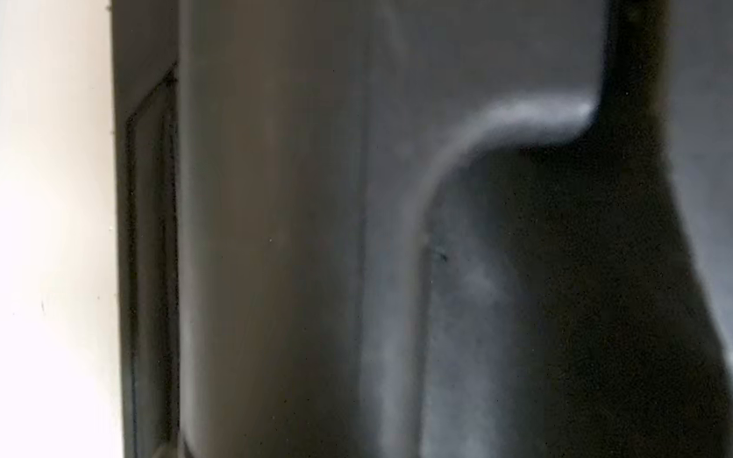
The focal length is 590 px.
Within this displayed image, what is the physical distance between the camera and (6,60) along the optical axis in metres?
0.21

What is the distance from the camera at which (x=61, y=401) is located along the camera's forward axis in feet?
0.83

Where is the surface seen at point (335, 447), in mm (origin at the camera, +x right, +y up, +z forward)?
(-4, -21, 66)

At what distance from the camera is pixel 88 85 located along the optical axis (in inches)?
8.77

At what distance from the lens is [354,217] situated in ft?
0.20

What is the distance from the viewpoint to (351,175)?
60 mm

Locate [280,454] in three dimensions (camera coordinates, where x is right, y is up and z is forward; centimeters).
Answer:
(-1.0, -2.2, 6.6)

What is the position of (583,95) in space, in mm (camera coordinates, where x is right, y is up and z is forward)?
(23, 14, 67)

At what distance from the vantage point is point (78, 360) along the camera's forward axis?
0.825ft

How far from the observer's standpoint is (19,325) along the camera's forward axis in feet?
0.78

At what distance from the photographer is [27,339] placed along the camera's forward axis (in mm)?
241

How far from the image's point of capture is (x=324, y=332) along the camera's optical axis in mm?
64
